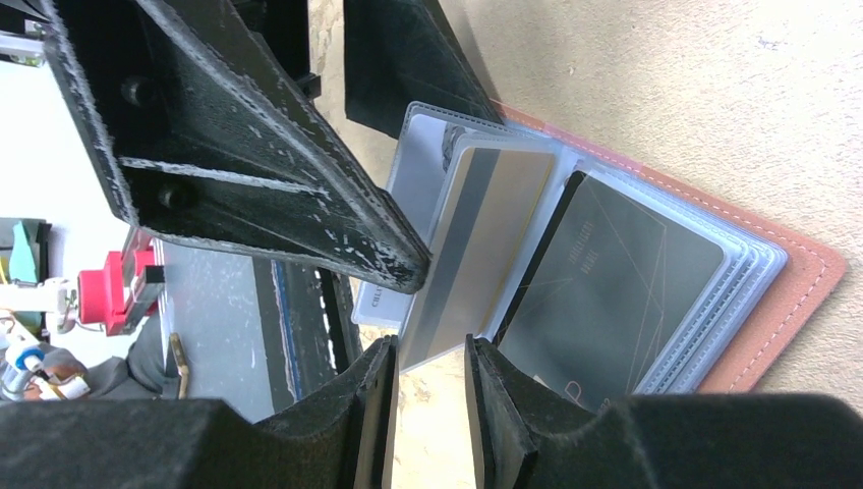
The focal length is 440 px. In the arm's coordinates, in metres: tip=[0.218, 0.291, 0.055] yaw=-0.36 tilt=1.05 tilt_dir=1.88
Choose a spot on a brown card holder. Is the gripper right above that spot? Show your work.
Brown card holder: at (813, 272)
Where the gripper would land: (453, 324)
Gap right in the picture ≈ 0.092 m
Gap up in the picture ≈ 0.023 m
Picture right, in the arm's axes = (cos(yaw), sin(yaw)) = (cos(-0.36), sin(-0.36)) = (0.936, -0.352)
Picture up, in the arm's axes = (-sin(yaw), cos(yaw)) = (0.352, 0.936)
Move = gap right · picture right + gap up · picture up = 0.092 · (0.936, -0.352) + 0.023 · (0.352, 0.936) = (0.094, -0.011) m
Target = tip + move = (0.218, 0.291) + (0.094, -0.011) = (0.312, 0.280) m
Length of the move = √(0.094² + (-0.011)²) = 0.095 m
Lined up (within 0.02 m)? 0.095 ≥ 0.02, so no
